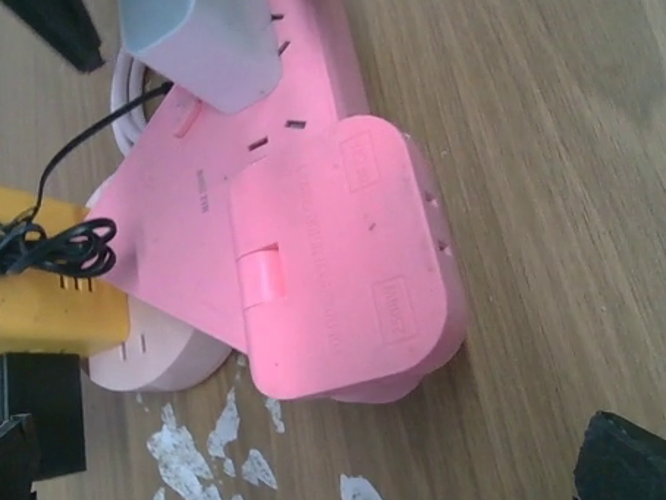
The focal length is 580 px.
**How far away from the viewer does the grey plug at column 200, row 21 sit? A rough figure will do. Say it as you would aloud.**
fifteen centimetres

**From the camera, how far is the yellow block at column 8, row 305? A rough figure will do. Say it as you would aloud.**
nineteen centimetres

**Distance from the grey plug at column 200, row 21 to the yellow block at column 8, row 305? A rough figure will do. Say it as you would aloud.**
twelve centimetres

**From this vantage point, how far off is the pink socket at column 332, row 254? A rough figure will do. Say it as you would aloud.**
fourteen centimetres

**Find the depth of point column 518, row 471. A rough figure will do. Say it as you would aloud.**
eighteen centimetres

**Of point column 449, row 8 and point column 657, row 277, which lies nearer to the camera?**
point column 657, row 277

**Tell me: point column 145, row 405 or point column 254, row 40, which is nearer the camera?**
point column 254, row 40

